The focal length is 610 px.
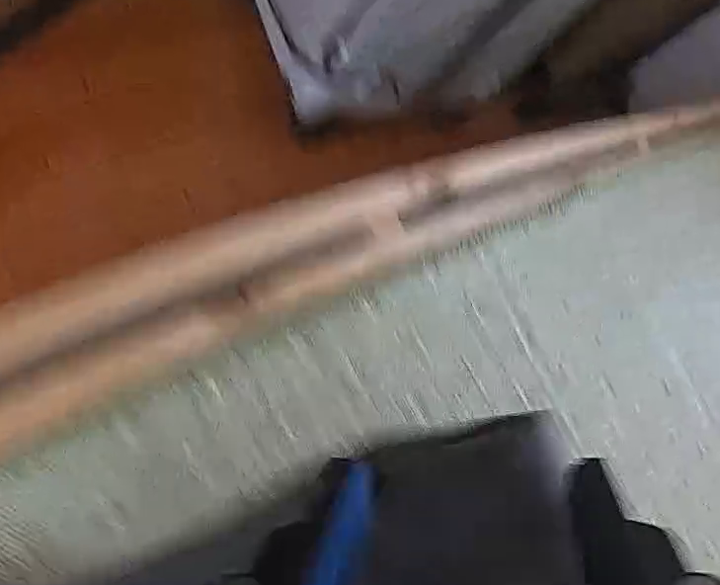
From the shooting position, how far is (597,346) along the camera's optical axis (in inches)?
15.26

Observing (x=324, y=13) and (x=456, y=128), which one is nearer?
(x=324, y=13)

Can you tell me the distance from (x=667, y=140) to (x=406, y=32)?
1.002 feet

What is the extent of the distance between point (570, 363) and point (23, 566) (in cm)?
33.0

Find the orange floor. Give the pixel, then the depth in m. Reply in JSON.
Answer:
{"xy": [11, 170], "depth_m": 0.631}

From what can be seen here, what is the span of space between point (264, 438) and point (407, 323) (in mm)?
103

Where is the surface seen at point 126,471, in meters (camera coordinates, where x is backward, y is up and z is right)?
(-0.240, -0.074, -0.102)

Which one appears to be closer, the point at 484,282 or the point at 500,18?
the point at 484,282

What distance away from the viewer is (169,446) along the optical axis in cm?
25.2

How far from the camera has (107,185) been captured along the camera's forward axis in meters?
0.68

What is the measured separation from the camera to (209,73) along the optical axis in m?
0.80

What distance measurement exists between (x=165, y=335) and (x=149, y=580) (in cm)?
10.5

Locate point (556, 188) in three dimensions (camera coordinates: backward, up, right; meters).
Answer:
(-0.431, 0.078, 0.144)

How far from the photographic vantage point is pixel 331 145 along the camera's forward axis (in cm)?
83.8

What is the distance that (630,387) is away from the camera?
387 millimetres

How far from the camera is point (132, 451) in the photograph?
0.24 metres

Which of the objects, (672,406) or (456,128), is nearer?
(672,406)

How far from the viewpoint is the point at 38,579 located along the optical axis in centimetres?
20.7
